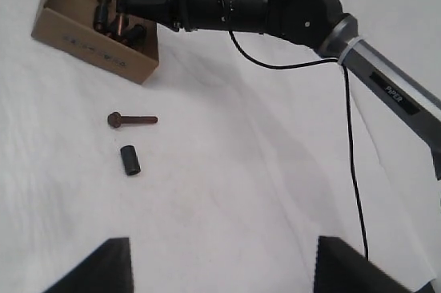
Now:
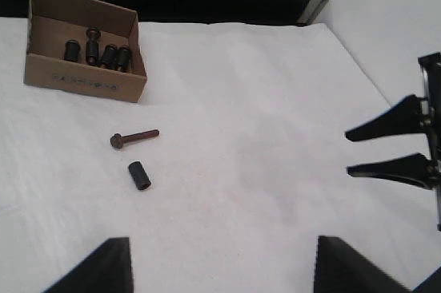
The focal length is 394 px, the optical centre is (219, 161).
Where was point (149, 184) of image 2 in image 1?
[138, 170]
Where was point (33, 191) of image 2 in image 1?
[19, 153]
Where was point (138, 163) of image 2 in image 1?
[132, 147]
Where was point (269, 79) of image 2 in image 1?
[271, 91]
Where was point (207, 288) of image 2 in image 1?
[175, 288]
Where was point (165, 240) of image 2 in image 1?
[143, 232]
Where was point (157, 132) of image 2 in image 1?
[155, 119]
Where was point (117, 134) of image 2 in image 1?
[116, 112]
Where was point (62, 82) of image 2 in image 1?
[71, 45]
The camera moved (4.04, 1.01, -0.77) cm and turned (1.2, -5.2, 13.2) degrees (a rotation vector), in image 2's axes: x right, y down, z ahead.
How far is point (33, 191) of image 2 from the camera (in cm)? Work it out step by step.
In image 1: (19, 153)
Lens distortion: small
Corrected for the turn = (19, 153) rotated by (-1.2, 5.2, -13.2) degrees = (66, 201)
Disparity in x = 66 - 33 = 33 px
Pixels from centre = 66 - 219 = -153 px
Depth = (focal length × move right - pixels from centre × move ahead) / disparity = (394 × 4.04 - (-153) × (-0.77)) / 33 = (1591.76 - 117.81) / 33 = 1473.95 / 33 = 44.7 cm
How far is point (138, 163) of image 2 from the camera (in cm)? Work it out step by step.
In image 1: (132, 147)
Lens distortion: small
Corrected for the turn = (132, 147) rotated by (-1.2, 5.2, -13.2) degrees = (169, 171)
Disparity in x = 169 - 138 = 31 px
Pixels from centre = 169 - 219 = -50 px
Depth = (focal length × move right - pixels from centre × move ahead) / disparity = (394 × 4.04 - (-50) × (-0.77)) / 31 = (1591.76 - 38.5) / 31 = 1553.26 / 31 = 50.1 cm
